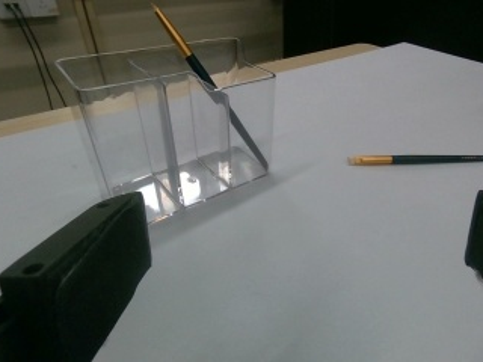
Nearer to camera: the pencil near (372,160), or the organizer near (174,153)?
The organizer
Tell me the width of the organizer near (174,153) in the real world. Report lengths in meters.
Approximately 0.124 meters
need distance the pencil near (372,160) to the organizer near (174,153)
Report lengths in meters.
Approximately 0.179 meters
